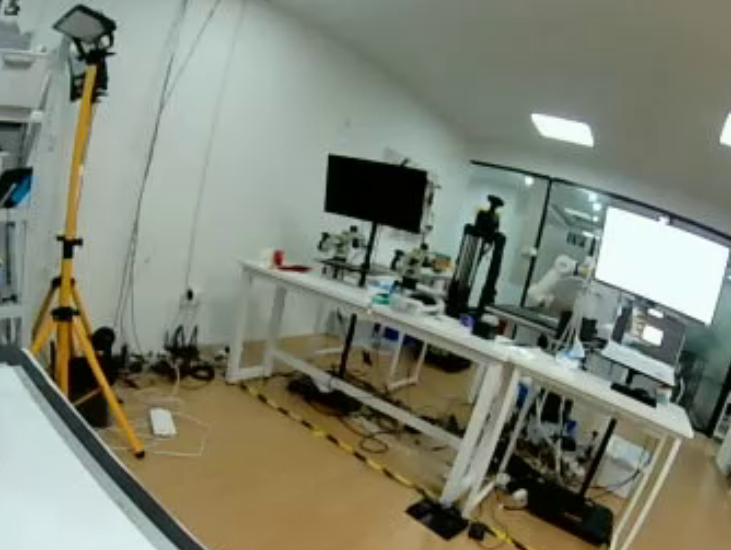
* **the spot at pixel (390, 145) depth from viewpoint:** 453.5cm.
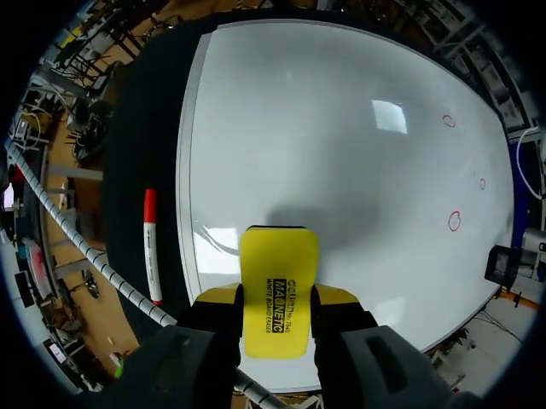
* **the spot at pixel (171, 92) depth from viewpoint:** 16.4cm.
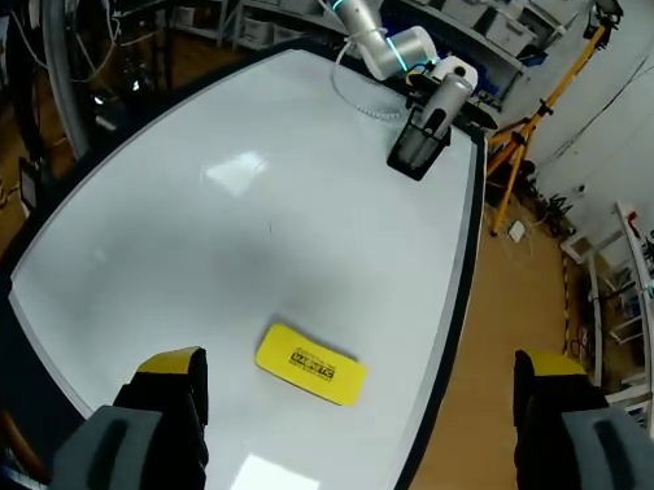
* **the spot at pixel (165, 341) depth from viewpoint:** 24.7cm.
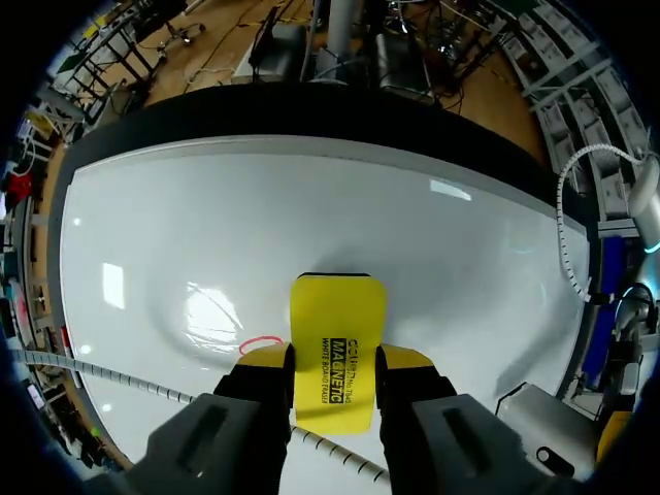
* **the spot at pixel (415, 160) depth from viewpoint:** 15.2cm.
